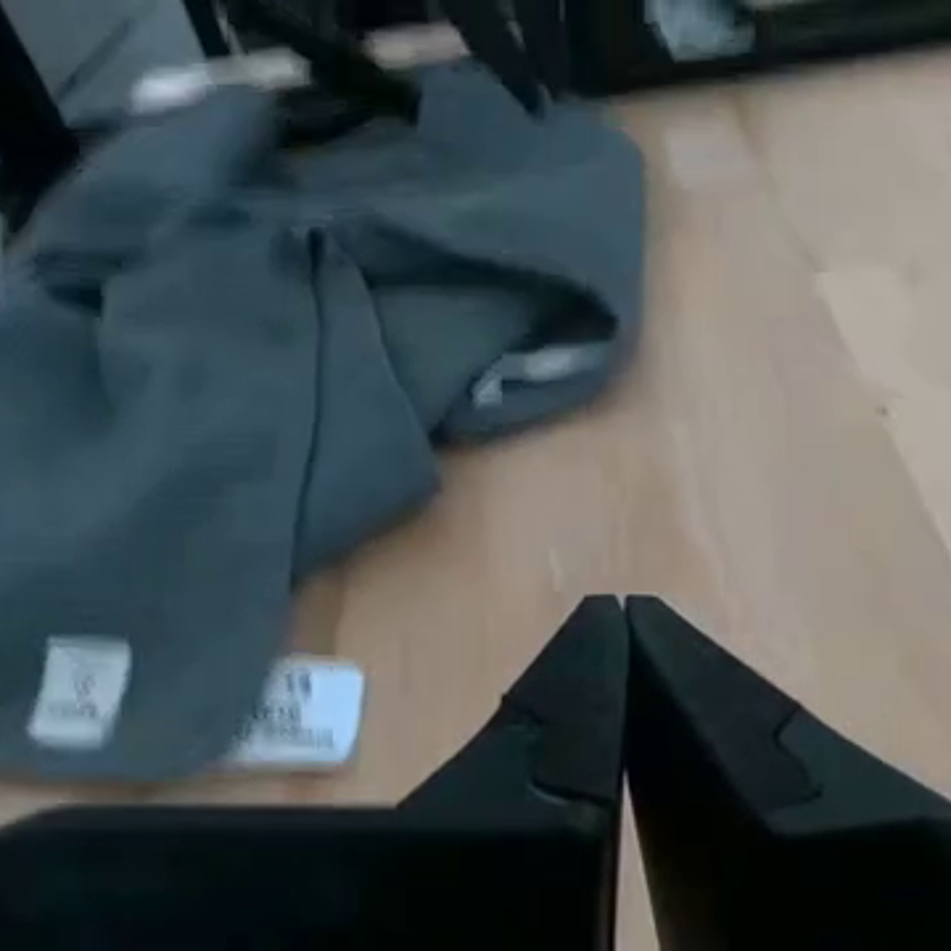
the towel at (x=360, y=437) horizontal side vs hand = left
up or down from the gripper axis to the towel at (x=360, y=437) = down
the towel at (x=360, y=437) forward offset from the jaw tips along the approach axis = 188 millimeters
